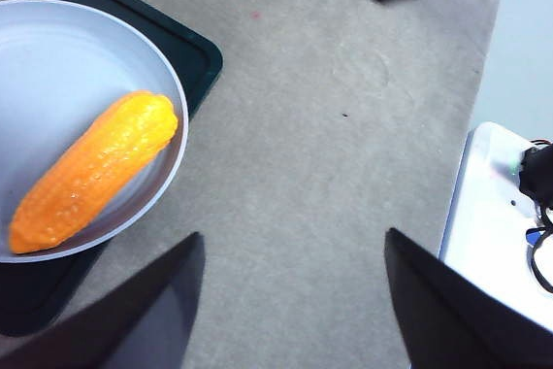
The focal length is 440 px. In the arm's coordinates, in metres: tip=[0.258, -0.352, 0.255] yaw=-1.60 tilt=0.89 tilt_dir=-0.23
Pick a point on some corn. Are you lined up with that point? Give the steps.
Corn: at (95, 170)
Spot straight below the gripper: (220, 328)
Offset right in the image ≈ -0.096 m
Offset up in the image ≈ 0.089 m
Image right, in the arm's axes = (cos(yaw), sin(yaw)) = (cos(-1.60), sin(-1.60)) = (-0.029, -1.000)
Image up, in the arm's axes = (-sin(yaw), cos(yaw)) = (1.000, -0.029)
Move = offset right × image right + offset up × image up = -0.096 × (-0.029, -1.000) + 0.089 × (1.000, -0.029) = (0.092, 0.093) m
New position = tip + move = (0.258, -0.352) + (0.092, 0.093) = (0.350, -0.259) m
Length of the move = √(0.092² + 0.093²) = 0.131 m
Lined up (within 0.02 m)? 0.131 ≥ 0.02, so no
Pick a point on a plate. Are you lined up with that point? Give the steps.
Plate: at (36, 68)
Spot straight below the gripper: (220, 328)
Offset right in the image ≈ -0.162 m
Offset up in the image ≈ 0.183 m
Image right, in the arm's axes = (cos(yaw), sin(yaw)) = (cos(-1.60), sin(-1.60)) = (-0.029, -1.000)
Image up, in the arm's axes = (-sin(yaw), cos(yaw)) = (1.000, -0.029)
Move = offset right × image right + offset up × image up = -0.162 × (-0.029, -1.000) + 0.183 × (1.000, -0.029) = (0.188, 0.157) m
New position = tip + move = (0.258, -0.352) + (0.188, 0.157) = (0.446, -0.195) m
Length of the move = √(0.188² + 0.157²) = 0.245 m
Lined up (within 0.02 m)? 0.245 ≥ 0.02, so no
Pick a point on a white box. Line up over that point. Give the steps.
White box: at (521, 234)
Spot straight below the gripper: (220, 328)
Offset right in the image ≈ 0.285 m
Offset up in the image ≈ 0.091 m
Image right, in the arm's axes = (cos(yaw), sin(yaw)) = (cos(-1.60), sin(-1.60)) = (-0.029, -1.000)
Image up, in the arm's axes = (-sin(yaw), cos(yaw)) = (1.000, -0.029)
Move = offset right × image right + offset up × image up = 0.285 × (-0.029, -1.000) + 0.091 × (1.000, -0.029) = (0.083, -0.288) m
New position = tip + move = (0.258, -0.352) + (0.083, -0.288) = (0.341, -0.640) m
Length of the move = √(0.083² + (-0.288)²) = 0.300 m
Lined up before the move (within 0.02 m)? 0.300 ≥ 0.02, so no
